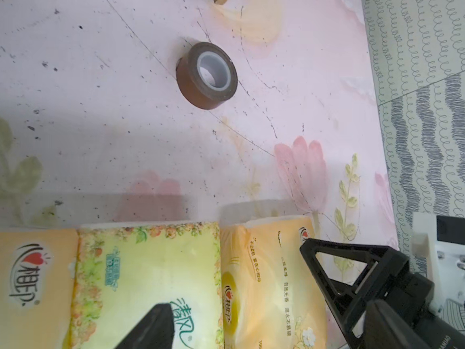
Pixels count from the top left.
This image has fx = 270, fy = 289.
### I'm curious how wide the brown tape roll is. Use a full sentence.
The true width of the brown tape roll is 60 mm.

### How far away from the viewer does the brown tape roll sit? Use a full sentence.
The brown tape roll appears at a camera distance of 265 mm.

